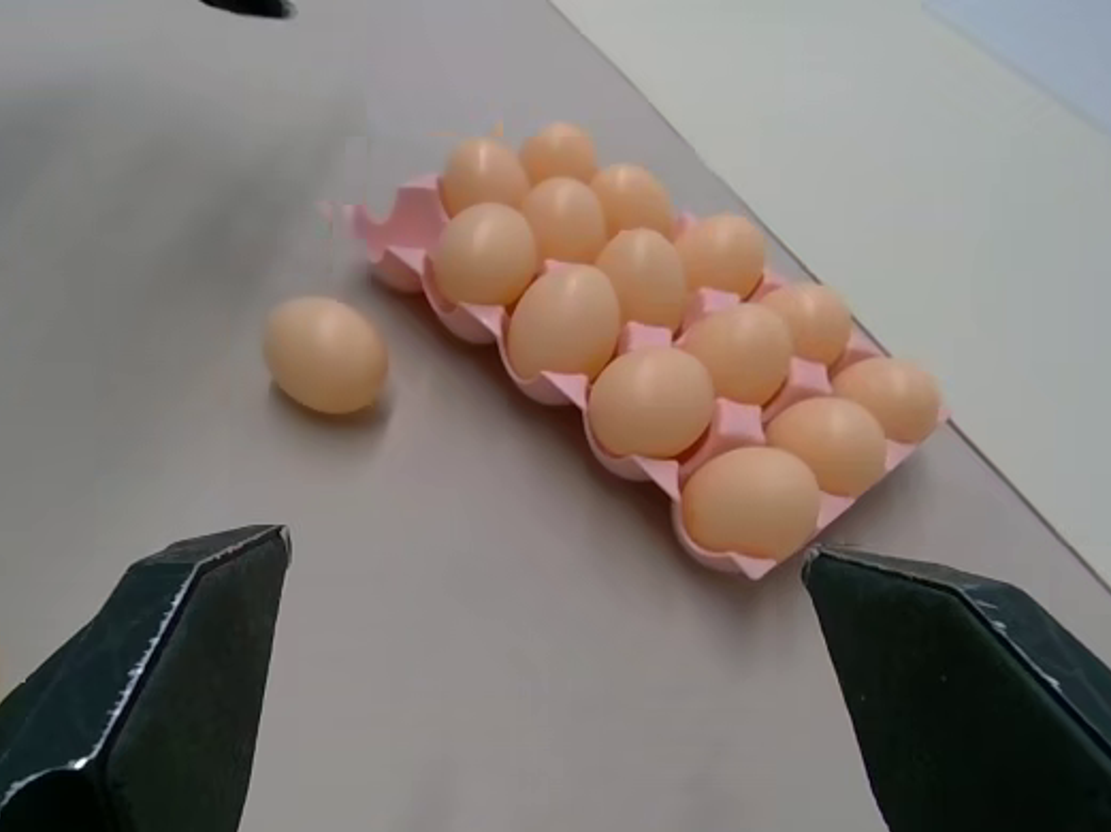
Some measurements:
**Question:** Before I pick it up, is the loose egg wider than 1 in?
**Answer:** yes

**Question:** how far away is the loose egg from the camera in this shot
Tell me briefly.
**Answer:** 11.4 in or so.

